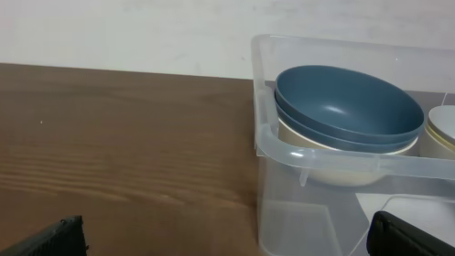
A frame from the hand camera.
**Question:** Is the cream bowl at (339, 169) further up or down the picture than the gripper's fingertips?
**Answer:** up

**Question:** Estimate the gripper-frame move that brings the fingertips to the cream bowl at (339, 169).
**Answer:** right 7.3 cm, down 3.3 cm, forward 8.0 cm

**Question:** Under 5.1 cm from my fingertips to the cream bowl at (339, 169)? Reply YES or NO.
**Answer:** NO

